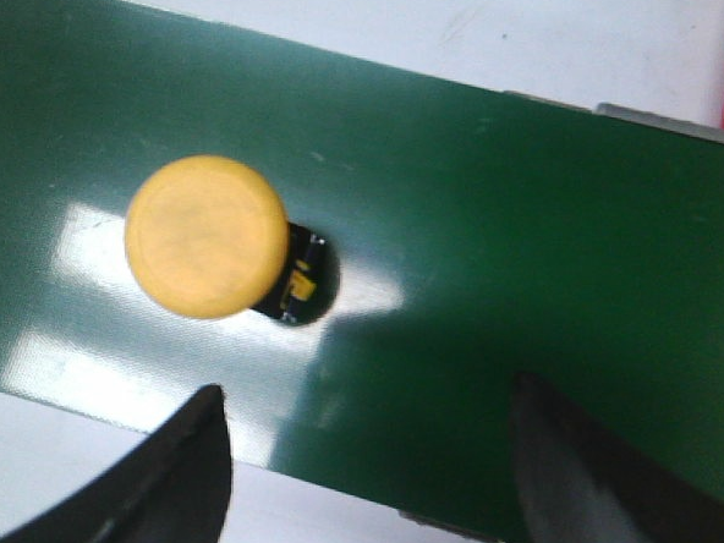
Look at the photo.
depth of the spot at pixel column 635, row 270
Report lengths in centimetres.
Around 20.8 centimeters
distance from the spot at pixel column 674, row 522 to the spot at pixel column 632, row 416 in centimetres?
Around 14.8 centimeters
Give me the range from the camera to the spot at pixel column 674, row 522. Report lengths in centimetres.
Around 6.7 centimeters
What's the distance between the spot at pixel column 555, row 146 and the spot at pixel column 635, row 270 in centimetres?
Around 5.1 centimeters
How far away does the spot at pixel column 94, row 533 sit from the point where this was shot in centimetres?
Around 6.8 centimeters
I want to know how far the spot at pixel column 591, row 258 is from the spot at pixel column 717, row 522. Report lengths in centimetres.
Around 15.1 centimeters
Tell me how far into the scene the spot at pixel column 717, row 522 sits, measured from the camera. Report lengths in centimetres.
Around 6.7 centimeters
